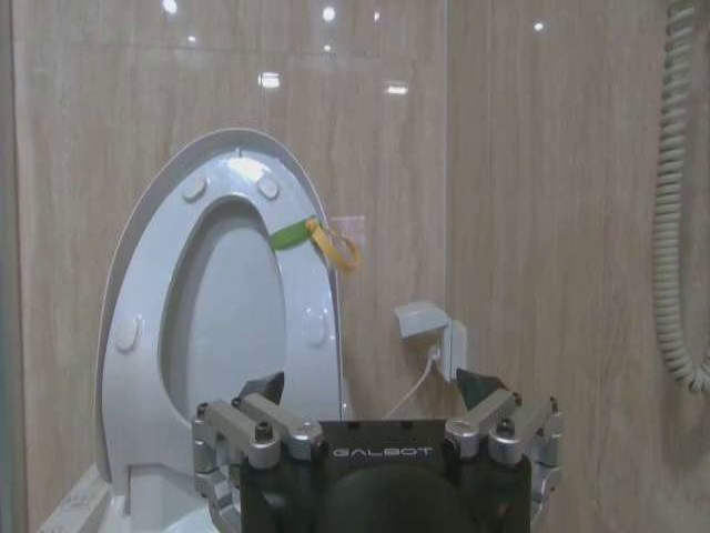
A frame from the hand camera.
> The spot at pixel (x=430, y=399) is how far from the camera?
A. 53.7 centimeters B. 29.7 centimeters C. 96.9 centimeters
C
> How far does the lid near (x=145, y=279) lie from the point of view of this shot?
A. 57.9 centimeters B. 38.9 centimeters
A
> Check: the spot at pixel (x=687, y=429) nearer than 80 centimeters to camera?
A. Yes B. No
A
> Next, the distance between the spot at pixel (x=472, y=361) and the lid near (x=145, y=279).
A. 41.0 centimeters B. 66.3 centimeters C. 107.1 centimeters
B
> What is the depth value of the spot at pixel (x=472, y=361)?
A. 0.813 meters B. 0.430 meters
A
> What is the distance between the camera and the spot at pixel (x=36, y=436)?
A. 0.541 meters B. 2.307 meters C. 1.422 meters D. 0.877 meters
D
